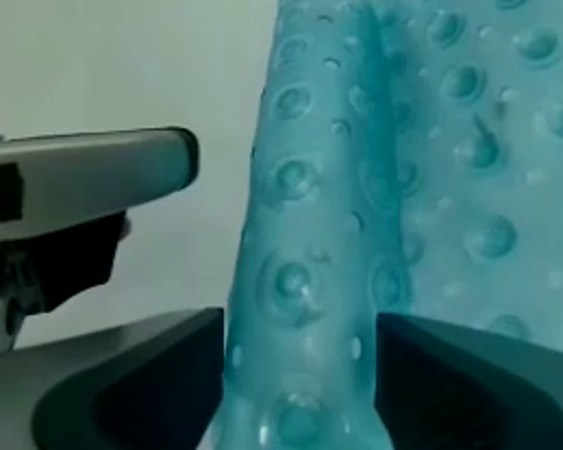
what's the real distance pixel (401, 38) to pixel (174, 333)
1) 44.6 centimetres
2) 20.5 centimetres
2
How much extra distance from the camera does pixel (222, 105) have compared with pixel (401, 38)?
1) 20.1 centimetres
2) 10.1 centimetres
2
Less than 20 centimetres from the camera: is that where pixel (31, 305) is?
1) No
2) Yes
2
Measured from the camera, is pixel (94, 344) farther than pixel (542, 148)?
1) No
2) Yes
1
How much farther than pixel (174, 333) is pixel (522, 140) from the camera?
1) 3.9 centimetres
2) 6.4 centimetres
1
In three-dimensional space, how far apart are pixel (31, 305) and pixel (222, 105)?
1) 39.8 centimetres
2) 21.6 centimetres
2
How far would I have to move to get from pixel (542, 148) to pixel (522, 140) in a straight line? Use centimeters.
1.0 centimetres
